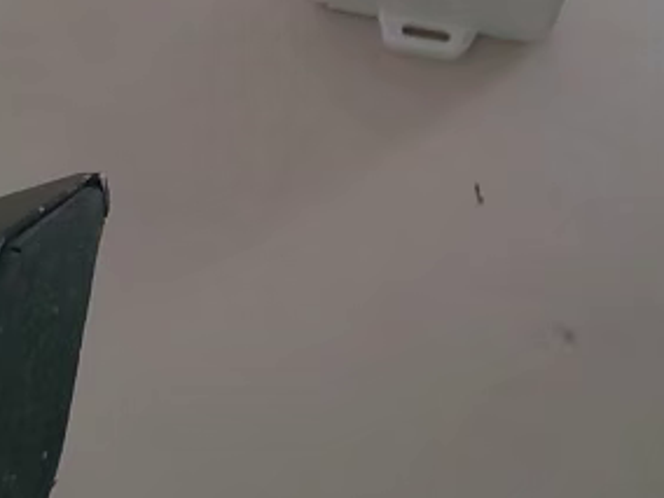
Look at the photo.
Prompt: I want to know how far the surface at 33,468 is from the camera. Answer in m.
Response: Approx. 0.081 metres

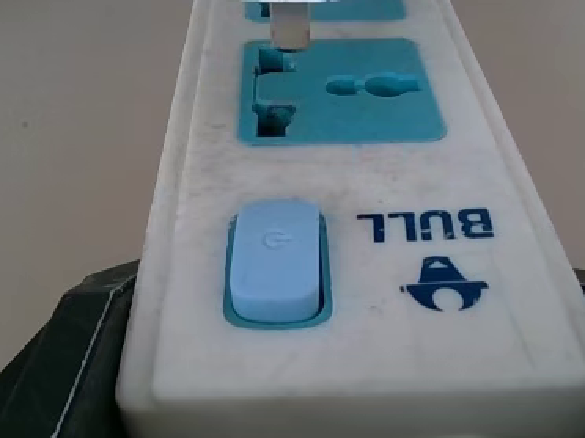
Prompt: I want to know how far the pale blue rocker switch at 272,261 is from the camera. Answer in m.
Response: Approx. 0.074 metres

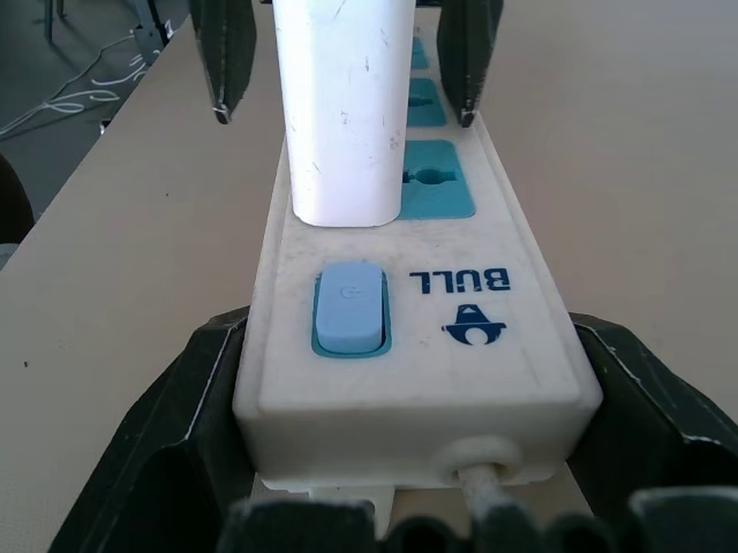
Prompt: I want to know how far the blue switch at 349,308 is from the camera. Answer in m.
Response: Approx. 0.073 metres

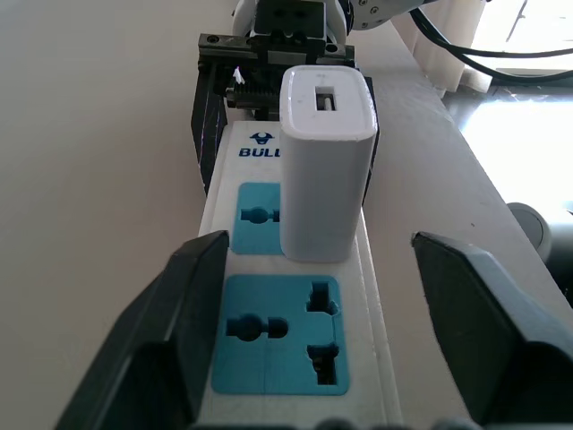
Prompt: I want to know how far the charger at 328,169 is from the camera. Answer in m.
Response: Approx. 0.083 metres

